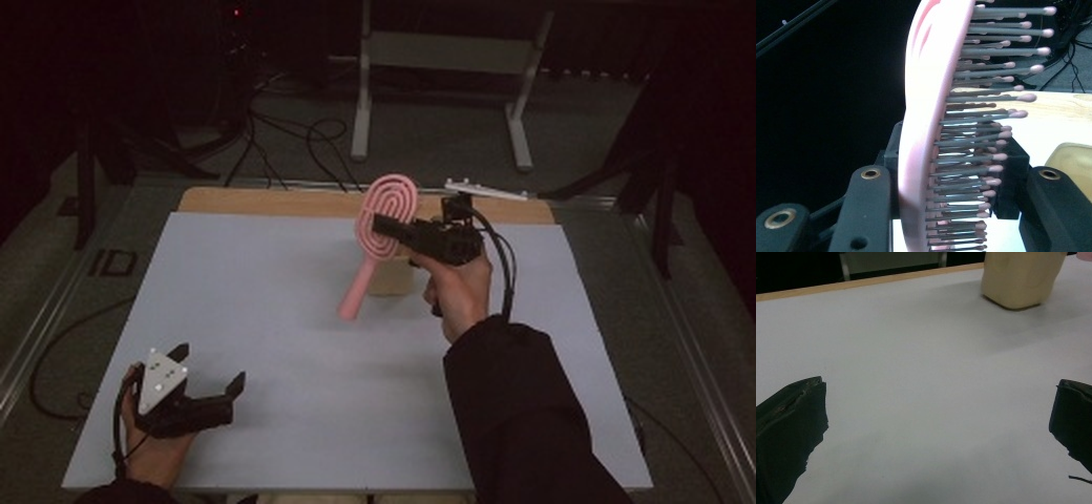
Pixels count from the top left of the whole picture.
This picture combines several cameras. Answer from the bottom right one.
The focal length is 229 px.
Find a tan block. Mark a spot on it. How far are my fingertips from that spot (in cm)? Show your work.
Where the fingertips would meet: at (936, 393), depth ≈ 11.4 cm
Tan block: at (1020, 278), depth ≈ 29.4 cm
Ahead = object depth - fingertip depth = 29.4 - 11.4 = 18.0 cm
Right of the fingertips ≈ 12.4 cm
Down from the fingertips ≈ -13.6 cm
Straight-line distance = sqrt(ahead^2 + right^2 + down^2) = sqrt(18.0^2 + 12.4^2 + (-13.6)^2) = 25.7 cm
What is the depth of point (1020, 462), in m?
0.15
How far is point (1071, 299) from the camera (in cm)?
35.7
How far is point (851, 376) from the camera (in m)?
0.22
